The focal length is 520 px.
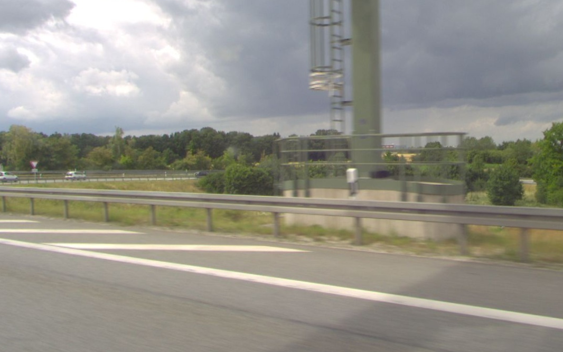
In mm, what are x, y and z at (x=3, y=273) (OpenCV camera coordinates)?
(-3675, 1248, 7615)

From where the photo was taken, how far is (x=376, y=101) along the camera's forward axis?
1175 cm

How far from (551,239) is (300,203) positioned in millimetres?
5286

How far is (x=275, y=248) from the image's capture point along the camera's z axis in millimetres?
9109

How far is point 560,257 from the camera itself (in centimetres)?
829

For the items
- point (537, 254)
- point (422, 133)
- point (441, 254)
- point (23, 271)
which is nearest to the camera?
point (23, 271)

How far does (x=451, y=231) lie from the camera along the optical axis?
1036 cm

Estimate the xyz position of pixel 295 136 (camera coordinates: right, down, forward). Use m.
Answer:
(0.35, -0.89, 12.30)

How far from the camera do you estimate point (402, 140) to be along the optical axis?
10597 mm

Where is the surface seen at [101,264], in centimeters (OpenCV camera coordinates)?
(-261, 124, 817)

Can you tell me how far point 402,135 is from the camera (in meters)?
10.7

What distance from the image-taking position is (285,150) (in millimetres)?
12628

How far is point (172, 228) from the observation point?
41.3ft

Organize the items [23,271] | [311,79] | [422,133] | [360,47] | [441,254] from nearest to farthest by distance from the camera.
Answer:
[23,271], [441,254], [422,133], [360,47], [311,79]

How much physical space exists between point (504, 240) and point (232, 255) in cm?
606

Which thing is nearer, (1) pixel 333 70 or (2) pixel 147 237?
(2) pixel 147 237

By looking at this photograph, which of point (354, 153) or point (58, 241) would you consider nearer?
point (58, 241)

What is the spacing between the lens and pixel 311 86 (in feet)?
41.0

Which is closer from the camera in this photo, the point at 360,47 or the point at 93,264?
the point at 93,264

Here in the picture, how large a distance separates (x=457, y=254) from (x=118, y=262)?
5311 millimetres

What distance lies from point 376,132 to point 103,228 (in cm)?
654

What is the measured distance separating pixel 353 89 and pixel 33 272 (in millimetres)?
7256

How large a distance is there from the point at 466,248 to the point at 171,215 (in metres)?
9.73
